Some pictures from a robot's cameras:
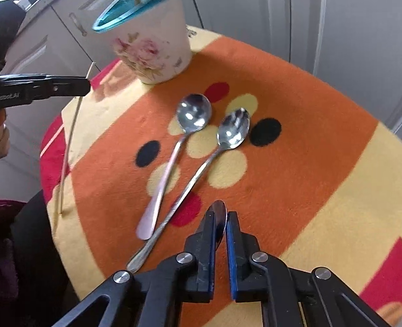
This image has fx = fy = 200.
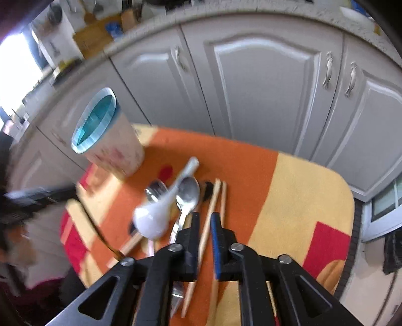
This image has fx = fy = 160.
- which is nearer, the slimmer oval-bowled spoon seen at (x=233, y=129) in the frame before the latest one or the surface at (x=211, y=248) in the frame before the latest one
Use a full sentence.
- The nearer one is the surface at (x=211, y=248) in the frame before the latest one.
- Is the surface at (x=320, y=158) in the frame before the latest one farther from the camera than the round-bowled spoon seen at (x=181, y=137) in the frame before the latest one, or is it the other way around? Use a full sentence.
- The round-bowled spoon seen at (x=181, y=137) in the frame before the latest one is farther.
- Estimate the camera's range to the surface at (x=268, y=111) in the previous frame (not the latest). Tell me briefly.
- That's 20.0 centimetres.
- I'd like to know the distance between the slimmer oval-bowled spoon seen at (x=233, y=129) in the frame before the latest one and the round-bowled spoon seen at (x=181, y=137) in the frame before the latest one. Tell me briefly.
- About 5.9 centimetres, straight-line.
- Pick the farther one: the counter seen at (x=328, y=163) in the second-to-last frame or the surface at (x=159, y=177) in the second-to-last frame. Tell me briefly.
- The surface at (x=159, y=177) in the second-to-last frame is farther.
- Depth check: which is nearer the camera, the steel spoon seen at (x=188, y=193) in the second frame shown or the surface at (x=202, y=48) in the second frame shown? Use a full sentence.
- The steel spoon seen at (x=188, y=193) in the second frame shown is closer to the camera.
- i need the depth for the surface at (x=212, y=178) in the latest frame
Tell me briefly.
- It's 23.8 centimetres away.
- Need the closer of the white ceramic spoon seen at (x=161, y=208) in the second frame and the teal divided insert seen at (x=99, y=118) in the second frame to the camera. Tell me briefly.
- The white ceramic spoon, by the look of it.
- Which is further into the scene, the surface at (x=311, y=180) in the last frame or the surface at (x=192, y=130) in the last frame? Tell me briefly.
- The surface at (x=192, y=130) in the last frame is farther.
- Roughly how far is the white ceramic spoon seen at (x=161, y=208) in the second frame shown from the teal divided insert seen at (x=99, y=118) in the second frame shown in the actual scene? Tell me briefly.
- It comes to 23.3 centimetres.
